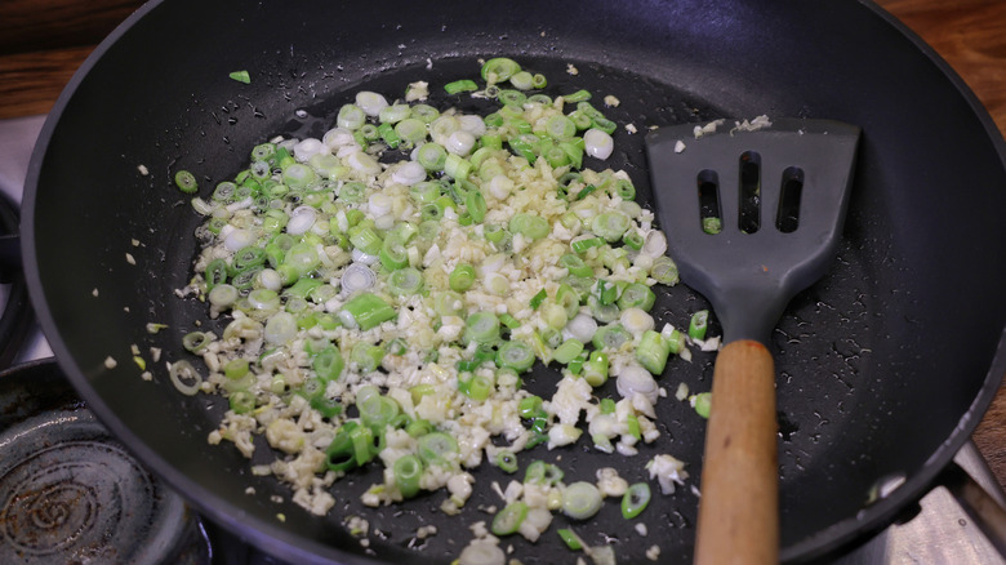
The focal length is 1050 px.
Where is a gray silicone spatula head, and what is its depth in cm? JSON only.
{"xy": [752, 212], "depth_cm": 41.0}
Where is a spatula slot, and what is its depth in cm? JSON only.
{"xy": [749, 192], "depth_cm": 41.7}
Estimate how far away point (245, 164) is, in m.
0.43
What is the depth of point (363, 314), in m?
0.37
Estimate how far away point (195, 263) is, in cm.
39.7
